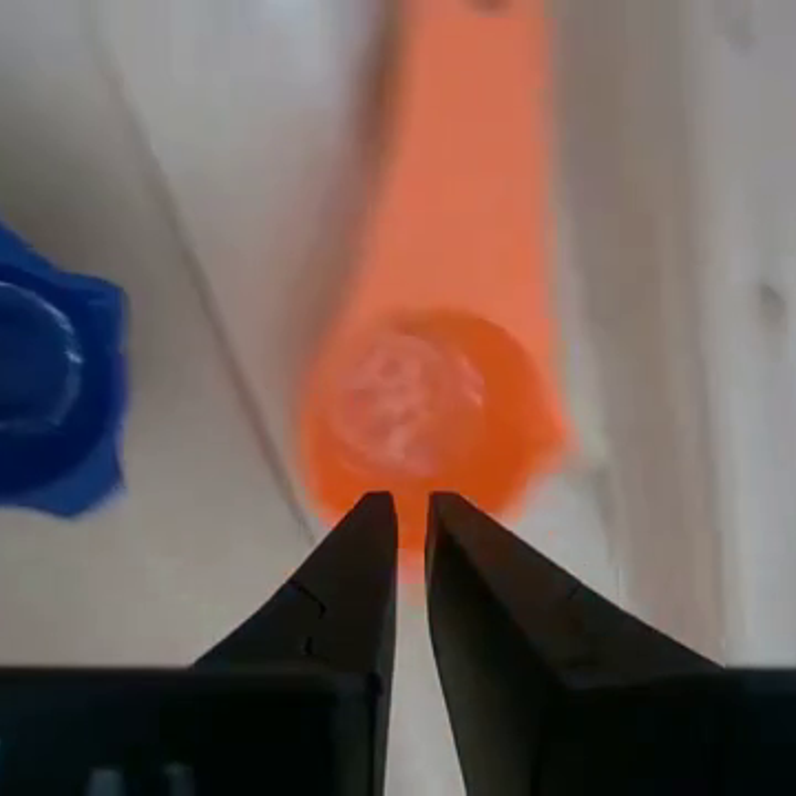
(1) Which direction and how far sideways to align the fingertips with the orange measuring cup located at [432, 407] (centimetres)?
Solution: Right 0.9 cm.
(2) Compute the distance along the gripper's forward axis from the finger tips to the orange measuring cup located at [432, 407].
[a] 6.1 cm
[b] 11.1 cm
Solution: [a]
